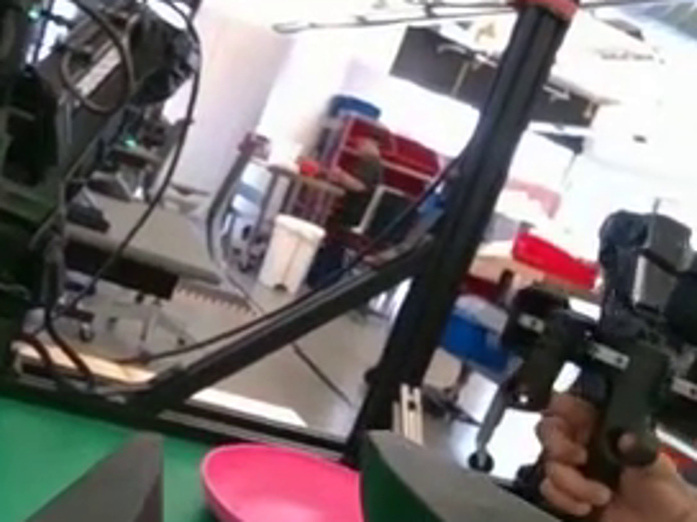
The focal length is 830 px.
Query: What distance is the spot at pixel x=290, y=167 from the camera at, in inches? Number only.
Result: 216.0
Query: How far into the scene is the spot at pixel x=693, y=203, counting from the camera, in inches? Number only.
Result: 221.7
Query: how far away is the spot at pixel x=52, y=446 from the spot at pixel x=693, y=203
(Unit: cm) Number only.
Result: 556.3
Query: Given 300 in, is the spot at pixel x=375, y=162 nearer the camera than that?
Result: yep
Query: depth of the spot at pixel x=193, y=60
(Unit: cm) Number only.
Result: 78.5
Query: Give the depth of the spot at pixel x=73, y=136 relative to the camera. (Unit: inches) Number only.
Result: 25.9
